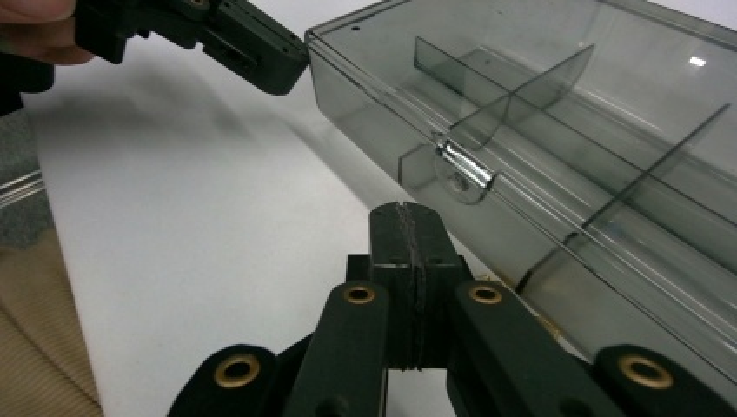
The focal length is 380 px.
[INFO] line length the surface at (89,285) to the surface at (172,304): 3.5 centimeters.
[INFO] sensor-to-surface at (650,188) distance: 15.4 centimeters.
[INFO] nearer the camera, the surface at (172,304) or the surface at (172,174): The surface at (172,304).
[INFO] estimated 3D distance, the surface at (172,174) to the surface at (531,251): 15.5 centimeters.
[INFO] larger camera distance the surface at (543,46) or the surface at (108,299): The surface at (543,46).
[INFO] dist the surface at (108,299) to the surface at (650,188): 21.5 centimeters.
